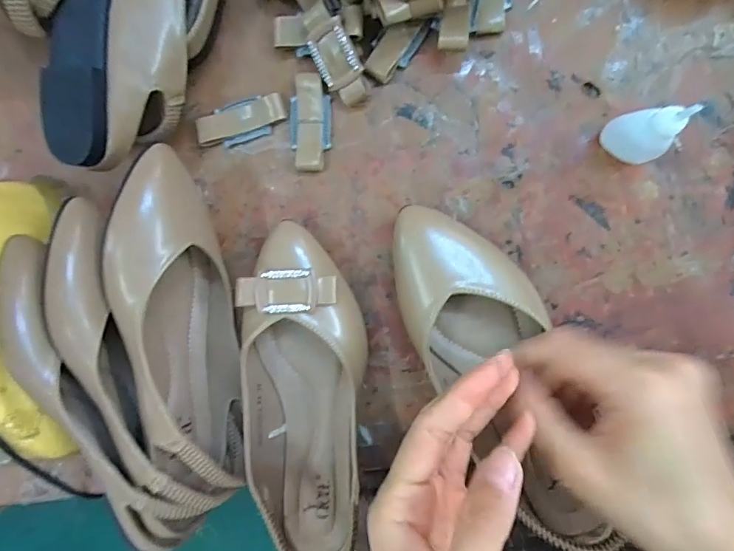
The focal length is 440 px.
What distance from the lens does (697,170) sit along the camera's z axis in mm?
286

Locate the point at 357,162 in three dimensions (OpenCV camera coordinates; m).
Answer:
(-0.007, -0.080, 0.313)

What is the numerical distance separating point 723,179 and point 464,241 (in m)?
0.171

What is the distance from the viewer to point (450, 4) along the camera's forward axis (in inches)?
10.72

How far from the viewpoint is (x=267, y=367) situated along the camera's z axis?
32.0cm

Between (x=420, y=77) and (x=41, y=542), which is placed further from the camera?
(x=41, y=542)

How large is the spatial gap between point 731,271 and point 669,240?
0.147 feet

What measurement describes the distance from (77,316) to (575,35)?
36.0 centimetres

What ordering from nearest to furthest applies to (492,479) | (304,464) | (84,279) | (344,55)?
1. (492,479)
2. (84,279)
3. (344,55)
4. (304,464)

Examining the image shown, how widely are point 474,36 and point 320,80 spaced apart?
108mm

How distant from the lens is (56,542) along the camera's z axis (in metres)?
1.319

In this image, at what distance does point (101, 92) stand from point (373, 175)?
177mm

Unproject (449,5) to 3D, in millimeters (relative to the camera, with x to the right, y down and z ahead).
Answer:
(51, -168, 273)

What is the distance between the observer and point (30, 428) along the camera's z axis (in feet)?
1.004

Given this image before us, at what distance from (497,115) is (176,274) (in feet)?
0.816

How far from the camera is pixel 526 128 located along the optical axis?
296 millimetres

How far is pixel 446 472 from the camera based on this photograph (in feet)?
0.699

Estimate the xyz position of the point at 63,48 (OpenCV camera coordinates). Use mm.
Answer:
(-187, -140, 270)

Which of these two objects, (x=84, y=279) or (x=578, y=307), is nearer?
(x=84, y=279)

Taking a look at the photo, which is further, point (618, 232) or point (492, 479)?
point (618, 232)

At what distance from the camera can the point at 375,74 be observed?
30.0cm

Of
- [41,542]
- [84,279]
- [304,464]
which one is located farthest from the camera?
[41,542]

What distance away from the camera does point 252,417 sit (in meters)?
0.303
